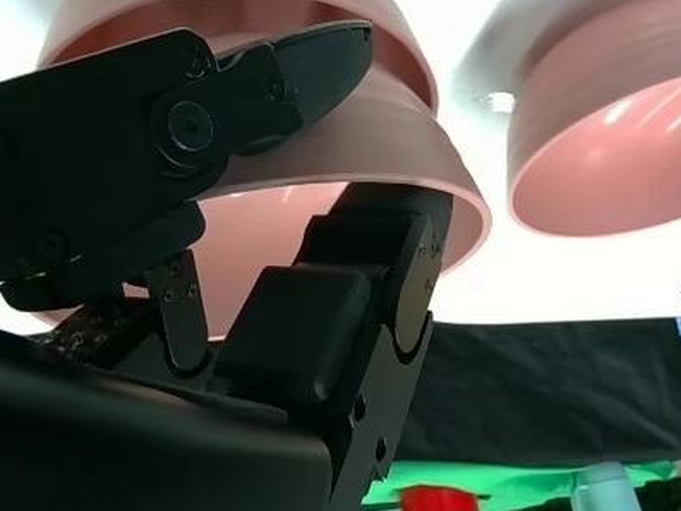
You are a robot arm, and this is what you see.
Prompt: I want the one farther from the camera, the point at (355, 324) or the point at (232, 304).
Response: point at (232, 304)

Prompt: If I'm looking through this camera, how far away is the point at (11, 167) in millimeters? No need to be exact.
Response: 86

Prompt: Of the point at (484, 451) and the point at (558, 163), which one is farther from the camera?
Response: point at (484, 451)

Prompt: quick check: the point at (409, 268) or the point at (74, 484) closer to cam?
Response: point at (74, 484)

Prompt: Using depth, how far is the point at (484, 451) from the point at (355, 324) in millimeters? No need to be exact.
Response: 727

